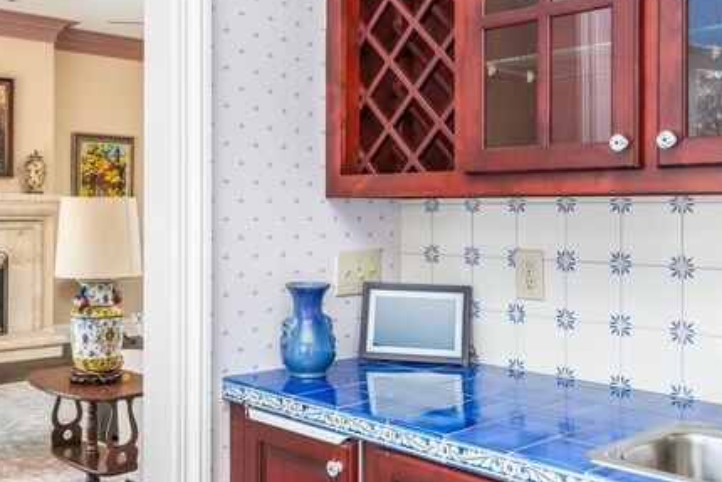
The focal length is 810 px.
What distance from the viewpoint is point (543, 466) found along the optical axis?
125cm

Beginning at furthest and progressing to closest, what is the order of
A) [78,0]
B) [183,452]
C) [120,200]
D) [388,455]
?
1. [78,0]
2. [120,200]
3. [183,452]
4. [388,455]

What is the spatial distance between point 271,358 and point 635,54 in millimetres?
1062

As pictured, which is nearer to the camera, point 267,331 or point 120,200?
point 267,331

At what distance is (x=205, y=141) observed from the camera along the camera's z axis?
5.78 ft

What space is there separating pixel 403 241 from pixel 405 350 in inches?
13.7

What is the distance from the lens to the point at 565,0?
4.91ft

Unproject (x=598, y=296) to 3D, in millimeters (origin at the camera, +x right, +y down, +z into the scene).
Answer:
(526, 123, 1829)

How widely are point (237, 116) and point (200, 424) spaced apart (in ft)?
2.31

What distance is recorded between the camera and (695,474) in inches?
57.3

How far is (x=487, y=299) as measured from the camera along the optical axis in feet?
6.69

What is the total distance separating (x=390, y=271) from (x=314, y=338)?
0.45 meters

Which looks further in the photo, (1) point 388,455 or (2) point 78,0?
(2) point 78,0

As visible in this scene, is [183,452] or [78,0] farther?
[78,0]

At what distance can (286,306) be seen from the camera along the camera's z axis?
1.97 meters

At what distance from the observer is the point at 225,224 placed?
1840 mm

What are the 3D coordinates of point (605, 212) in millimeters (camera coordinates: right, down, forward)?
(537, -63, 1811)

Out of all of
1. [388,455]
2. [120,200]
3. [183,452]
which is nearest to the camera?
[388,455]

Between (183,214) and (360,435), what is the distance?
2.03ft

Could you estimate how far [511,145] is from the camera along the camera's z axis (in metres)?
1.58

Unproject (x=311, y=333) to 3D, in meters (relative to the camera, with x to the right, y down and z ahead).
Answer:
(-0.11, 0.21, 1.84)

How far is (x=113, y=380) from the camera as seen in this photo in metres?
3.16

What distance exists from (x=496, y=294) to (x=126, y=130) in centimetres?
647
